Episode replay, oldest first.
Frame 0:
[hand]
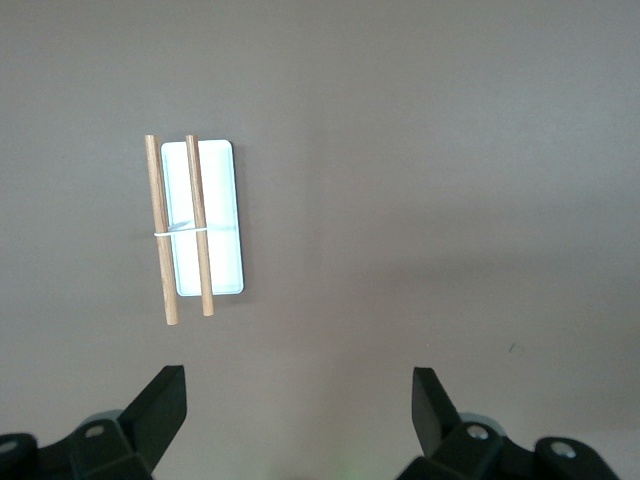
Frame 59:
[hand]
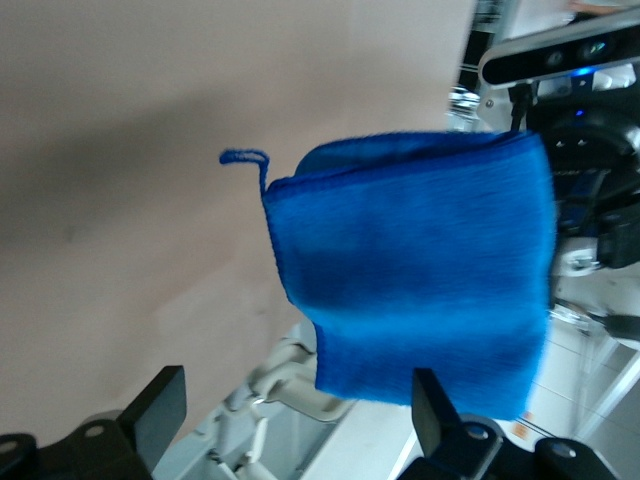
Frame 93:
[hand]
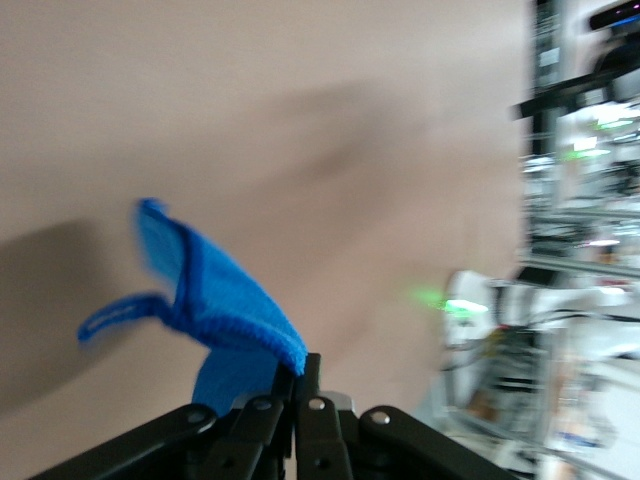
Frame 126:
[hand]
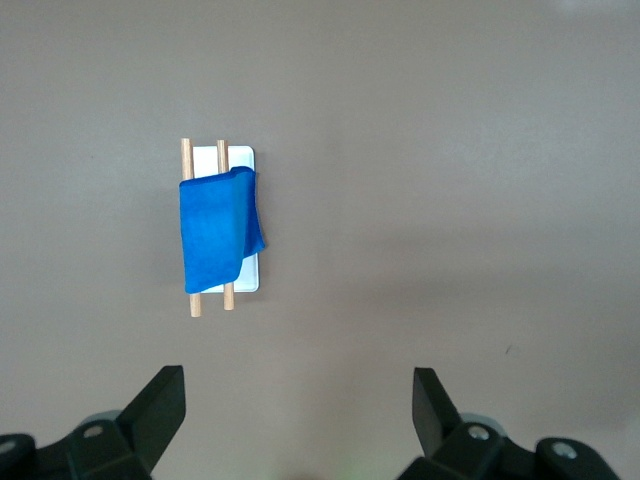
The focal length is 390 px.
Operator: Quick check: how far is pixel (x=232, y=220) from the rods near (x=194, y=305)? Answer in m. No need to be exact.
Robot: 0.13
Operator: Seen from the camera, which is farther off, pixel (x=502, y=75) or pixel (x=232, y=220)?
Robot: pixel (x=502, y=75)
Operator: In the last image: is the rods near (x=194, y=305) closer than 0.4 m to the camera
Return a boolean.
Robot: False
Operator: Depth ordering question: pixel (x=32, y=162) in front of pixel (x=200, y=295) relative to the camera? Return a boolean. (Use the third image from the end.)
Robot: True
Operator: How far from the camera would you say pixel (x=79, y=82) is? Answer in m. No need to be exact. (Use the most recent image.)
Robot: 0.60
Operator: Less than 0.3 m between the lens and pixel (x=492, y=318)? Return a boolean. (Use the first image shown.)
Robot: False
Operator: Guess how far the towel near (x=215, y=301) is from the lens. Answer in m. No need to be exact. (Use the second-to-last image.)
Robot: 0.16
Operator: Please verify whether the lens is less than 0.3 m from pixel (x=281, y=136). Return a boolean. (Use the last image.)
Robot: False
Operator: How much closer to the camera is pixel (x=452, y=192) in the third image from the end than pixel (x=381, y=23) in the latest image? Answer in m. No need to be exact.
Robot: 0.46
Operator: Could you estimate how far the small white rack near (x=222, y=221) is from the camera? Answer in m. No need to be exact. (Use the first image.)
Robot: 0.60
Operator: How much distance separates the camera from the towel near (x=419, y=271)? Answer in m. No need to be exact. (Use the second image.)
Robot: 0.16
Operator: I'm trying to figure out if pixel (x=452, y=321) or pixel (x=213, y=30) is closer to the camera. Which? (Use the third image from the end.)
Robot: pixel (x=452, y=321)
